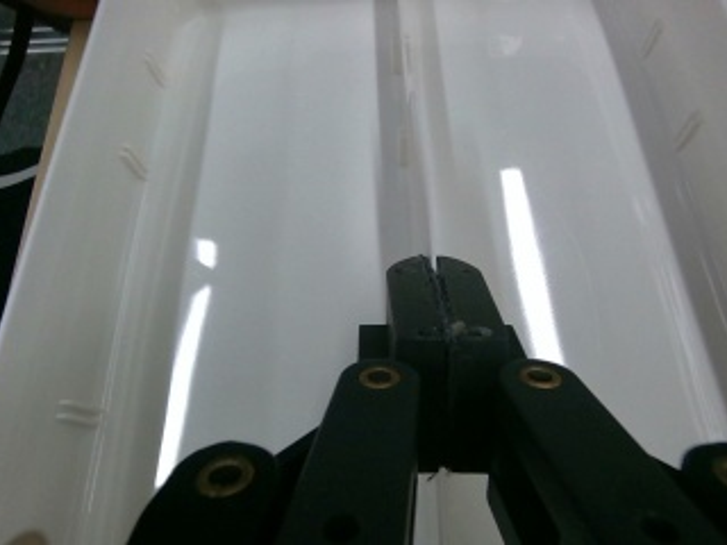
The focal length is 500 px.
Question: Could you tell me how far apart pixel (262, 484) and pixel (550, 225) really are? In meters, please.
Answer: That's roughly 0.180 meters.

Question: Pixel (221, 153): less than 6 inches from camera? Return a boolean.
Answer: False

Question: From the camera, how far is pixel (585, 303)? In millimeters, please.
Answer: Looks like 189 millimeters.

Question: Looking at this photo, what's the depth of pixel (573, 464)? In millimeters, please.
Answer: Its depth is about 55 millimeters.

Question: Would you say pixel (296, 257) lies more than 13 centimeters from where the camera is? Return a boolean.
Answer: True

